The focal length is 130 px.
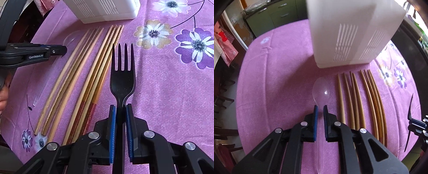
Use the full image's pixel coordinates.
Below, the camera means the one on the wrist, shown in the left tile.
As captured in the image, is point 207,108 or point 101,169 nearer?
point 207,108

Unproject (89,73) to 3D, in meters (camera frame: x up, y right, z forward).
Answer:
(0.021, -0.028, 0.210)

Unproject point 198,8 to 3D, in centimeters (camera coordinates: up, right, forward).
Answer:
(14.0, 16.2, 16.6)

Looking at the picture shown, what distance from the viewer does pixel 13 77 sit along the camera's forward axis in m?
0.36

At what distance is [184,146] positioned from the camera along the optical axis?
0.07 m

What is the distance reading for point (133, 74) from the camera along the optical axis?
135 mm

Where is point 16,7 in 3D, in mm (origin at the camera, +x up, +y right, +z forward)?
(103, -126, 125)

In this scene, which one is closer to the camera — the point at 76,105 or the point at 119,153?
the point at 119,153

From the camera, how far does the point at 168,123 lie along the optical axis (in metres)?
0.14

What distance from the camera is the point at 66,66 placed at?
0.798ft

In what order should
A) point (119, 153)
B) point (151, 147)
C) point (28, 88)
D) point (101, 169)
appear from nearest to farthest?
1. point (151, 147)
2. point (119, 153)
3. point (101, 169)
4. point (28, 88)

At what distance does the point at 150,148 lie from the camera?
0.07 m

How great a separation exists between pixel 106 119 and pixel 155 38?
0.481 feet

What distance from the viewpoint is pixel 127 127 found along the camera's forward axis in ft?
0.32

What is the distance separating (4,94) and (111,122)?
0.18 meters

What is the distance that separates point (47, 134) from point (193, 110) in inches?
8.92

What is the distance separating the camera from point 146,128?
8.9cm

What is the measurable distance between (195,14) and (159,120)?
18.5 centimetres

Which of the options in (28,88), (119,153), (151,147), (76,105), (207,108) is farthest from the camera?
(28,88)

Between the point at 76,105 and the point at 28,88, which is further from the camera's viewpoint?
the point at 28,88

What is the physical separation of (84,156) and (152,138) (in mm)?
42

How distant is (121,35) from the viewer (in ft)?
0.71

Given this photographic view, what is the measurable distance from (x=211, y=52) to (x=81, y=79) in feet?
0.67
